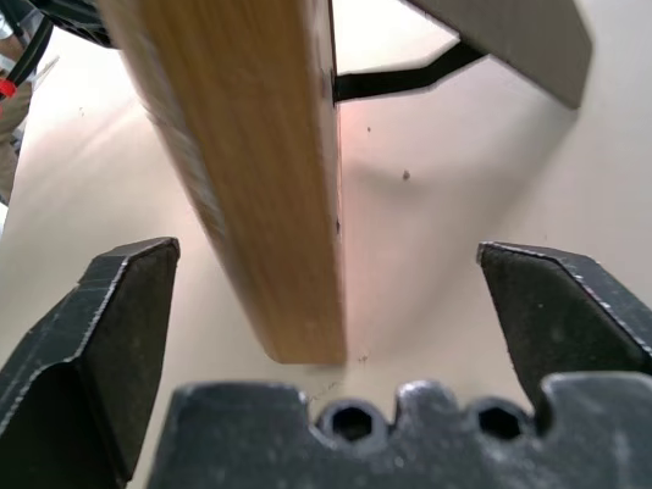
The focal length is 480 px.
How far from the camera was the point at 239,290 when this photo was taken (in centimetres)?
11.2

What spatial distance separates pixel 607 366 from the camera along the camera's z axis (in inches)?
2.68

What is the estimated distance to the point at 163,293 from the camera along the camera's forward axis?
0.305 feet

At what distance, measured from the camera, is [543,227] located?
0.14m

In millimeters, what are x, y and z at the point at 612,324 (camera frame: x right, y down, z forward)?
(39, 11, 67)

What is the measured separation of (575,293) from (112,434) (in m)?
0.07

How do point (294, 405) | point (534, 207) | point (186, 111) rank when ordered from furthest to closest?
point (534, 207) > point (186, 111) > point (294, 405)

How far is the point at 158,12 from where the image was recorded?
2.55 inches

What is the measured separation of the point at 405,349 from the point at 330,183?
0.204 ft

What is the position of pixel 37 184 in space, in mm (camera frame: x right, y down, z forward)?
(-193, -40, 309)

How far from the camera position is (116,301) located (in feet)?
0.23

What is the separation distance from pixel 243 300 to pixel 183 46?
0.06 m

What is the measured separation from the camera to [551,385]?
0.188 feet

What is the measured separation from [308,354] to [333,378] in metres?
0.01

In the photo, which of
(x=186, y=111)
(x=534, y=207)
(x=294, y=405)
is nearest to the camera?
(x=294, y=405)

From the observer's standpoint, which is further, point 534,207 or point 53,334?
point 534,207

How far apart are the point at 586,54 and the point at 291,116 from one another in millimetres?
136

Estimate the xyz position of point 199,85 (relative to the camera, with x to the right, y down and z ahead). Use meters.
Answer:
(-0.019, -0.024, 0.072)

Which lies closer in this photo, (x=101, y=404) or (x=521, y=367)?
(x=101, y=404)

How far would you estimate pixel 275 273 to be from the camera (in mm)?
106

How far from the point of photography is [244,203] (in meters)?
0.09

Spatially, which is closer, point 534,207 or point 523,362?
point 523,362

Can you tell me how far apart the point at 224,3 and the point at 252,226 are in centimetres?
4.2
